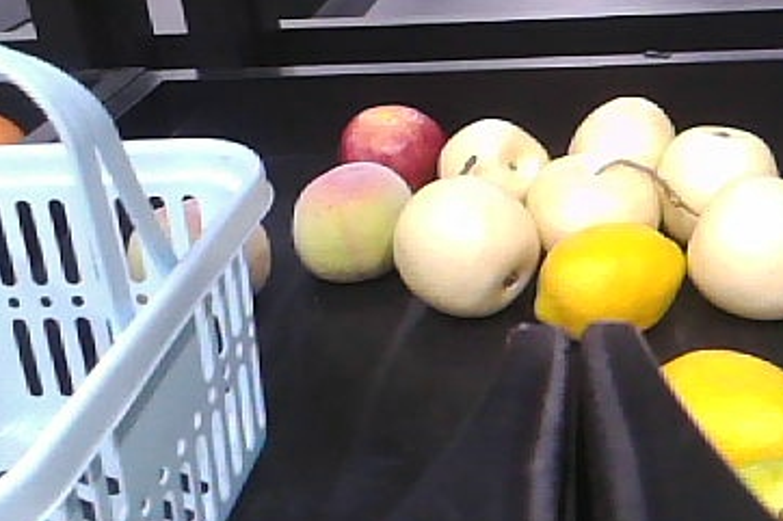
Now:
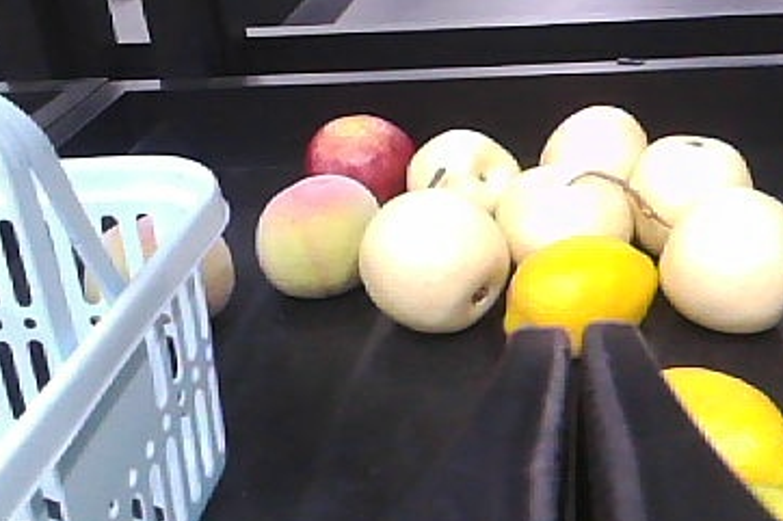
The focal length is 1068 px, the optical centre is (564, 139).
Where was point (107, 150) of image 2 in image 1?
[152, 134]
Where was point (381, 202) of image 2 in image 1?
[414, 189]
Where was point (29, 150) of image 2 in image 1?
[93, 127]
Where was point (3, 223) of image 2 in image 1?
[53, 203]
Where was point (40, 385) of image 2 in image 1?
[88, 361]
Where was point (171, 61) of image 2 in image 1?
[208, 51]
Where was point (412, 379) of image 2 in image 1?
[444, 360]
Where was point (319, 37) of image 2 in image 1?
[350, 29]
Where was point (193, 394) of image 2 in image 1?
[237, 370]
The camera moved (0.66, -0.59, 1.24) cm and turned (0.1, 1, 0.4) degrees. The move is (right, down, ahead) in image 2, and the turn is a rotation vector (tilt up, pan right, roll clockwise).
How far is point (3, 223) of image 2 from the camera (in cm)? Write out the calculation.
Same point in image 1: (53, 203)
Lens distortion: too large to triangulate
Depth by eye: about 51.0 cm
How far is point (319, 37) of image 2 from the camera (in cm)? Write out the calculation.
Same point in image 1: (350, 29)
Lens distortion: small
With the camera's turn undone = (350, 29) rotated by (-0.1, -1, -0.4) degrees = (330, 32)
Disparity in x = 330 - 319 = 11 px
Pixels from centre = 330 - 564 = -234 px
Depth = (focal length * move right - pixels from centre * move ahead) / disparity = (1068 * 0.66 - (-234) * 1.24) / 11 = (704.88 - (-290.16)) / 11 = 995.04 / 11 = 90.5 cm
